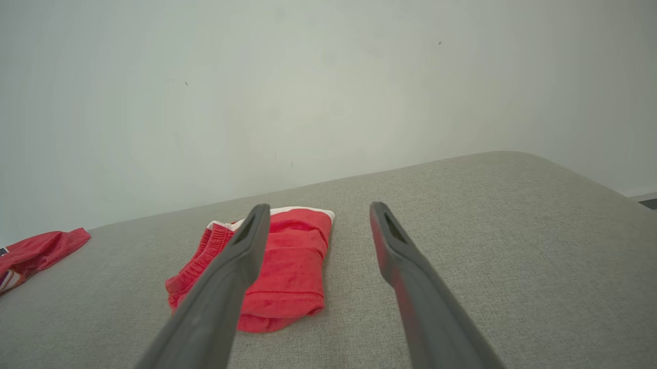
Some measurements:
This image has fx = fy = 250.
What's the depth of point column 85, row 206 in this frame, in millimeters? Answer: approx. 733 mm
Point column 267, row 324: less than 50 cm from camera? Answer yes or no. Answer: yes
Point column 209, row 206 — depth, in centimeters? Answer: approx. 50.7 cm
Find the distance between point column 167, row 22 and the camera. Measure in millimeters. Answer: approx. 523 mm
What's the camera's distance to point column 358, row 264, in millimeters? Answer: approx. 270 mm
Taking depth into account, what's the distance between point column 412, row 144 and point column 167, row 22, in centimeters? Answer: approx. 61.7 cm
